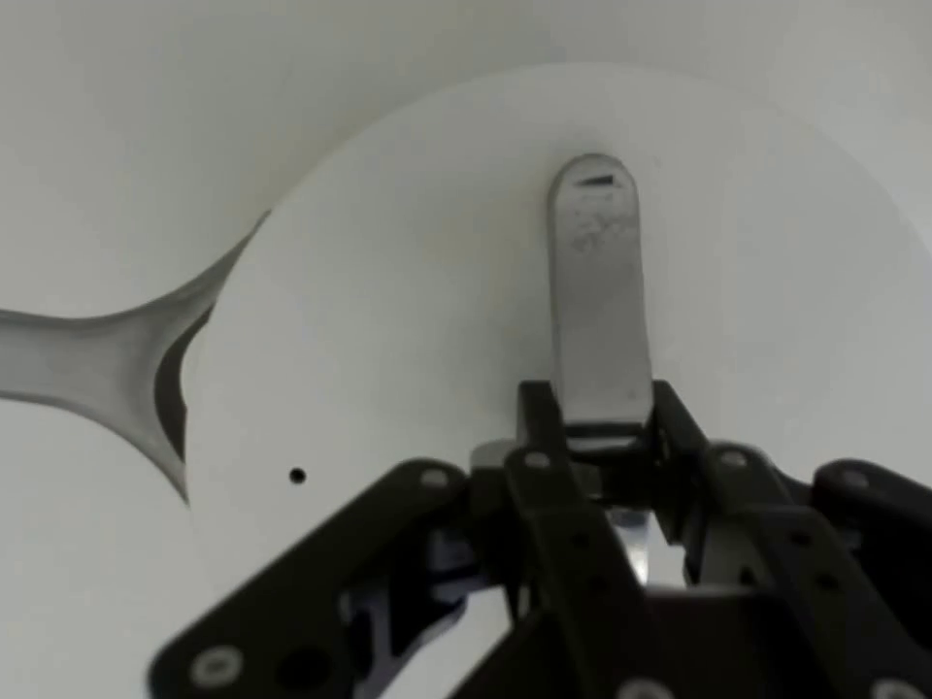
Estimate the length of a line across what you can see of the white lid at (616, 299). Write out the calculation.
True size ~ 18.2 cm
Edge pixels: (194, 356), (931, 257)
Apparent size = sqrt((931 - 194)**2 + (356 - 257)**2) = 744 px
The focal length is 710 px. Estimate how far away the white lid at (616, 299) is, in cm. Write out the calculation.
Distance from the camera = focal length * true size / apparent size = 710 * 18.2 / 744 = 17.4 cm
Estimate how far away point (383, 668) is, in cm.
10.4
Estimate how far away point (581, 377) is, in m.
0.154
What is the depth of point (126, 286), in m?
0.301
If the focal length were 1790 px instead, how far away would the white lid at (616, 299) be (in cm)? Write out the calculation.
Distance from the camera = focal length * true size / apparent size = 1790 * 18.2 / 744 = 43.8 cm
